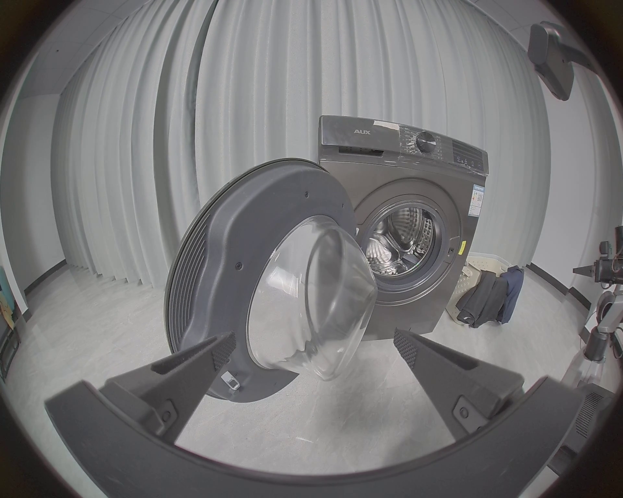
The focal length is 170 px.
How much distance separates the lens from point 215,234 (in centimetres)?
14.3

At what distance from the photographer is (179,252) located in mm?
127

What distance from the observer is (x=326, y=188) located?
259 millimetres

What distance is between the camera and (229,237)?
5.66 inches

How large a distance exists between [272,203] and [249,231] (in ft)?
0.130

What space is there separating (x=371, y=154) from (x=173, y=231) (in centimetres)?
116.4

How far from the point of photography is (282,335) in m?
0.197

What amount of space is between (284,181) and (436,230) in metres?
0.555

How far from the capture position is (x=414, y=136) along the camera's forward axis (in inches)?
14.32

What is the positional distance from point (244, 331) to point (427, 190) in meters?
0.560

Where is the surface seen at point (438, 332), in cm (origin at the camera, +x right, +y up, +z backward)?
(65.8, -43.3, -68.5)

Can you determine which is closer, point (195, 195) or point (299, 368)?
point (299, 368)

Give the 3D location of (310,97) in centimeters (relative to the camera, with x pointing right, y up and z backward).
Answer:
(0.0, 79.3, -70.0)

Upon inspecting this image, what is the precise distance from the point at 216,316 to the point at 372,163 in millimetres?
466

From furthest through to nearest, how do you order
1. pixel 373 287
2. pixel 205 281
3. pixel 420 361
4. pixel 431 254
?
pixel 431 254
pixel 373 287
pixel 205 281
pixel 420 361

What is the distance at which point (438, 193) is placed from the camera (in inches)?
16.74

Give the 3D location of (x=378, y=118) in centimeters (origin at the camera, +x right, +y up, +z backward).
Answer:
(37.3, 71.2, -74.2)

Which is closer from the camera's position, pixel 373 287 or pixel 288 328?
pixel 288 328

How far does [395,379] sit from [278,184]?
759 millimetres

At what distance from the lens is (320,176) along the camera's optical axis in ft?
0.784

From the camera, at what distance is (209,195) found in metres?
0.898

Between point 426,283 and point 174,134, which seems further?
point 174,134

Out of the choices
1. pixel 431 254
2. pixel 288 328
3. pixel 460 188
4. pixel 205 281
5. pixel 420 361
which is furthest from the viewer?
pixel 431 254
